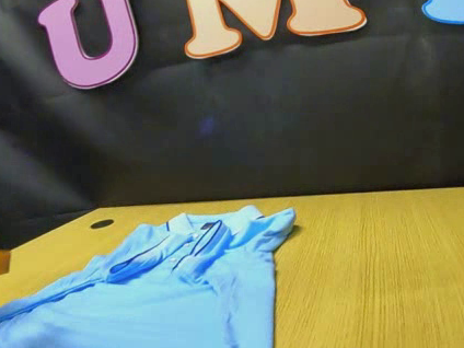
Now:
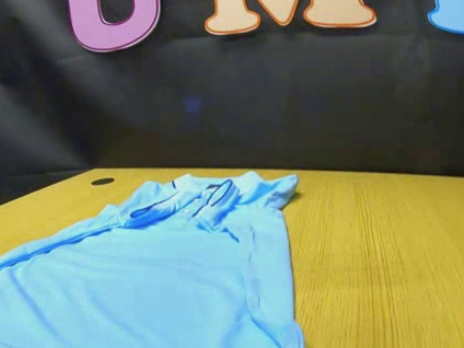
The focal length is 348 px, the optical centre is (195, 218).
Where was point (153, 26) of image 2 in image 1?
[134, 56]
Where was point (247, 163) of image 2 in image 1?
[254, 192]
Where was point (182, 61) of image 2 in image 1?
[168, 90]
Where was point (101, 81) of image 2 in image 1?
[91, 119]
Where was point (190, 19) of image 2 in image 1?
[170, 44]
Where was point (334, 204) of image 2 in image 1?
[336, 233]
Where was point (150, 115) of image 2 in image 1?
[145, 150]
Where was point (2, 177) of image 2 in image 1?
[11, 223]
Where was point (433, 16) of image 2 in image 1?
[428, 9]
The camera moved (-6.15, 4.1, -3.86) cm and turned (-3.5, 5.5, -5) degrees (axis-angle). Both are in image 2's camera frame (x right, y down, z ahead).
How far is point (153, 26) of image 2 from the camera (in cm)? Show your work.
In image 1: (134, 56)
Lens distortion: too large to triangulate
Depth ≈ 66.1 cm
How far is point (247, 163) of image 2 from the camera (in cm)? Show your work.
In image 1: (254, 192)
Lens distortion: too large to triangulate
Depth ≈ 75.4 cm
